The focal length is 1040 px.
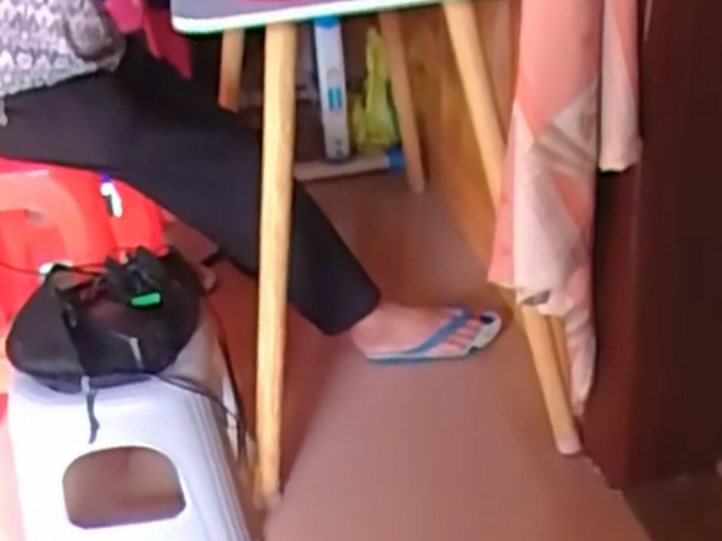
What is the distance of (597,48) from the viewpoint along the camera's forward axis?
118.4 centimetres

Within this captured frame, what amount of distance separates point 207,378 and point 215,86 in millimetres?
656

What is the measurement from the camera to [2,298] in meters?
1.834

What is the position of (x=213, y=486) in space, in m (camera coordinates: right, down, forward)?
(-0.195, 0.285, 1.372)

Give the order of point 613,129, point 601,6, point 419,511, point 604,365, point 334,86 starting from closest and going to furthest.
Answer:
point 601,6 < point 613,129 < point 604,365 < point 419,511 < point 334,86

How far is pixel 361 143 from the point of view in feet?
7.633

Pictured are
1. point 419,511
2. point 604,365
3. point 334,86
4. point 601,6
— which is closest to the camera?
point 601,6

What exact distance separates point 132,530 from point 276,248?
414 millimetres

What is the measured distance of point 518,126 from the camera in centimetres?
118.9

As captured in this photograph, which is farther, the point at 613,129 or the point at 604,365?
the point at 604,365

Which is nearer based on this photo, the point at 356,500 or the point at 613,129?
the point at 613,129

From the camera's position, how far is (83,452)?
1305 mm

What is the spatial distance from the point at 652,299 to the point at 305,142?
1.210 m

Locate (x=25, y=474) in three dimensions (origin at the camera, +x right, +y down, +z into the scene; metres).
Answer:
(-0.442, 0.269, 1.357)

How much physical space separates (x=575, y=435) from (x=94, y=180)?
814mm

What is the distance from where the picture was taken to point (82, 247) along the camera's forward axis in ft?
4.935

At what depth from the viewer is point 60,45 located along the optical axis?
4.591 feet

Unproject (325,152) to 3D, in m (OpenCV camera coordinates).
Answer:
(-0.080, -0.268, 2.348)

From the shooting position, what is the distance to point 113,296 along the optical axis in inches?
54.53

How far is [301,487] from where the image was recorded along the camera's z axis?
5.864 feet

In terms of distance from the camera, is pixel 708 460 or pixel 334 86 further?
pixel 334 86

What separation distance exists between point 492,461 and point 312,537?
0.330m

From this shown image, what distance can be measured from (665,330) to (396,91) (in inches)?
40.06
